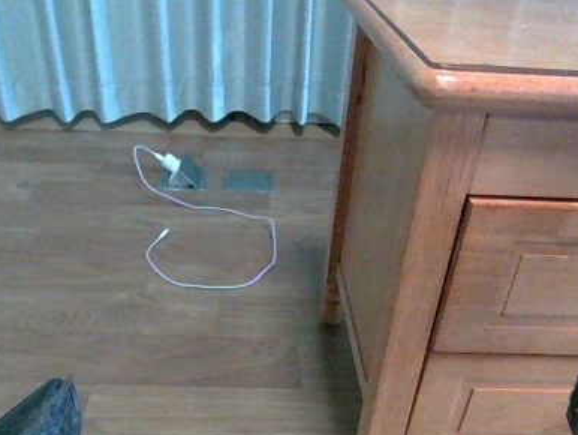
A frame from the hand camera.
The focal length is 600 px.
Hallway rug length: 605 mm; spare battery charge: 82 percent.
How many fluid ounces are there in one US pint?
16 fluid ounces

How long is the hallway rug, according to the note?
605 mm

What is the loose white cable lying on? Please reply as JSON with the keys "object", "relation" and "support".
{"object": "white cable", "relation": "on", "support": "floor"}

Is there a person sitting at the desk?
No, nobody can be seen at the desk.

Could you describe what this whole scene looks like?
It shows a room with a wood-look floor and a brown wooden desk or cabinet with panelled drawers on the right. A light blue curtain hangs along the back, and a white cable trails over the floor from a white plug. Dark objects, likely parts of the gripper, peek in at the lower corners.

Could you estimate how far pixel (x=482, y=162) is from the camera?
0.44 meters

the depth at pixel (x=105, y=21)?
1.54 meters

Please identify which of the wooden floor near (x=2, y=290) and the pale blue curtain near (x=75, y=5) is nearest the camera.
The wooden floor

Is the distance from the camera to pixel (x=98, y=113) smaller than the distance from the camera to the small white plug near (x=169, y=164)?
No

